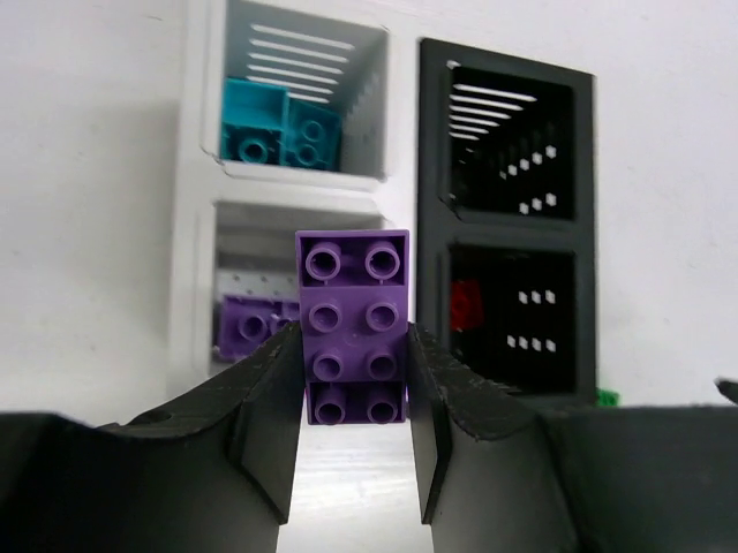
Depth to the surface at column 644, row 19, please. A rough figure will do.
The camera is 44 centimeters from the surface at column 644, row 19.
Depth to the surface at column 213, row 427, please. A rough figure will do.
The camera is 7 centimeters from the surface at column 213, row 427.
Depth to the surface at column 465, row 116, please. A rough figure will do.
The camera is 29 centimeters from the surface at column 465, row 116.
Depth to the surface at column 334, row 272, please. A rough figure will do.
The camera is 13 centimeters from the surface at column 334, row 272.
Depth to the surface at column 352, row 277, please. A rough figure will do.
The camera is 14 centimeters from the surface at column 352, row 277.
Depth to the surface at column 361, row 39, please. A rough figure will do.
The camera is 22 centimeters from the surface at column 361, row 39.
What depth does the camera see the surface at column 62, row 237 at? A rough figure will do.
28 centimeters.
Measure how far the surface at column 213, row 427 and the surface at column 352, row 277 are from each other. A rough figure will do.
About 8 centimeters, straight-line.
